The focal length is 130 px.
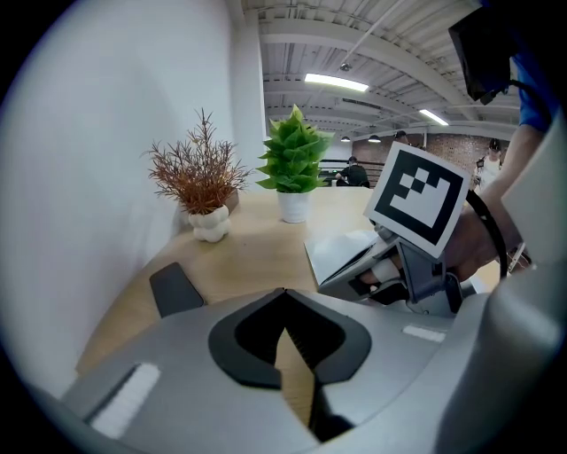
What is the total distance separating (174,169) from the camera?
219 millimetres

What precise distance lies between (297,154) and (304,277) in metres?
0.273

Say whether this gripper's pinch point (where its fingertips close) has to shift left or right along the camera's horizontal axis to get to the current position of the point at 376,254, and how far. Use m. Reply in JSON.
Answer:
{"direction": "right", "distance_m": 0.080}

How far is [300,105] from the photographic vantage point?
3673mm

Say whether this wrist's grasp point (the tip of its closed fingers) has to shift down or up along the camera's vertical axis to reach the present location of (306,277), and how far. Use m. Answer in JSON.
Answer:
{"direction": "down", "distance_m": 0.041}

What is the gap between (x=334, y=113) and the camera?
12.423 feet

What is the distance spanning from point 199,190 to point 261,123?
124.4 centimetres

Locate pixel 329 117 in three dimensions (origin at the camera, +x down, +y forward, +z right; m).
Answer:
(-3.910, 3.995, 1.736)

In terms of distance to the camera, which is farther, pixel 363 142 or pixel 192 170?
pixel 363 142

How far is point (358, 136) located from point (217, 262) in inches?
267.06

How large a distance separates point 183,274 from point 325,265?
272 mm

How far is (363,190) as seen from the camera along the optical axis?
783 millimetres

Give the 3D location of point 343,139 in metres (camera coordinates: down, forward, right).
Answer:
(-3.564, 4.819, 2.600)

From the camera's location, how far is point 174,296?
16.8 centimetres

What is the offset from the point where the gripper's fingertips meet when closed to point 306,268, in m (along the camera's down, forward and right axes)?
(0.030, 0.130, 0.039)

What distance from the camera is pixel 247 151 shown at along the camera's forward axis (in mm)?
1199

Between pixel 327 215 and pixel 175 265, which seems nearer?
pixel 175 265

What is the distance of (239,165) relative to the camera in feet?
4.056

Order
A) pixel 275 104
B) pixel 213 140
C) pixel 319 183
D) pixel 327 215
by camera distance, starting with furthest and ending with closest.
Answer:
pixel 275 104 → pixel 213 140 → pixel 327 215 → pixel 319 183

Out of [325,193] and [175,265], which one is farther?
[325,193]

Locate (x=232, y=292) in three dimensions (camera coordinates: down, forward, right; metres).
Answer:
(0.113, 0.198, -0.081)

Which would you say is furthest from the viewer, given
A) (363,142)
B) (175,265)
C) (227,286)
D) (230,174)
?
(363,142)

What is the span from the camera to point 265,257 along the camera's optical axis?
273 mm

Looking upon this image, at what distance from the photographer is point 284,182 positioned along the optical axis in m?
0.339

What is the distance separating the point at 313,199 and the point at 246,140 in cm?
99.8

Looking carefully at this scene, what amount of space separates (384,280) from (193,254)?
0.365m

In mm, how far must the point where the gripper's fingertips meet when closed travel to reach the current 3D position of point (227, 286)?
151
